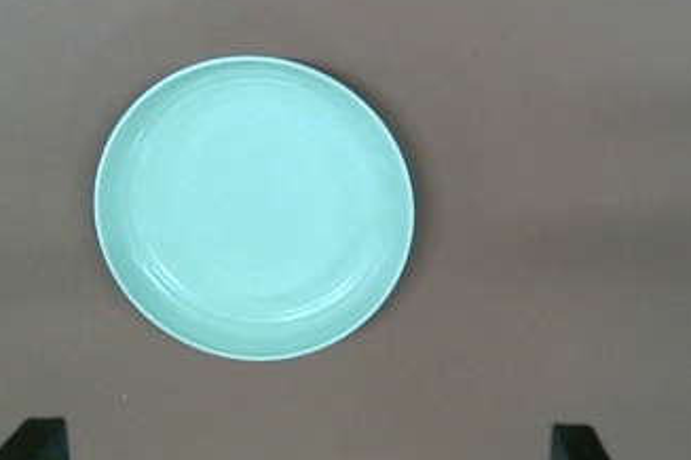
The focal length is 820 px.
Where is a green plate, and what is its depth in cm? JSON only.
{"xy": [252, 205], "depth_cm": 52.8}
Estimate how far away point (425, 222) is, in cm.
53.2
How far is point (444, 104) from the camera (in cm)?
51.4
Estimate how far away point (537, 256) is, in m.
0.535
